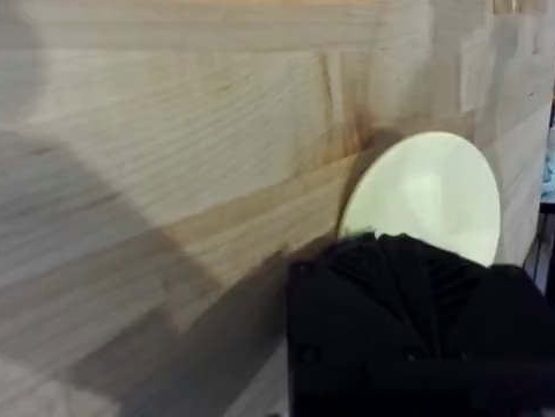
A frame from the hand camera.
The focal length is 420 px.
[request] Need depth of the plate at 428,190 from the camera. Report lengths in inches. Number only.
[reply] 8.4
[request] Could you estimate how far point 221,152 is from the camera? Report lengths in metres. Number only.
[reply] 0.131
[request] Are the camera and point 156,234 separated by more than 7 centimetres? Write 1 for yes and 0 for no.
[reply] 1
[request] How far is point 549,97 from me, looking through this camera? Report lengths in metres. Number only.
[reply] 0.865
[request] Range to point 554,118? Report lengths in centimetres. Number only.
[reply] 227.0
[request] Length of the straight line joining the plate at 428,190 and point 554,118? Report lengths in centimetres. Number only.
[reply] 254.3
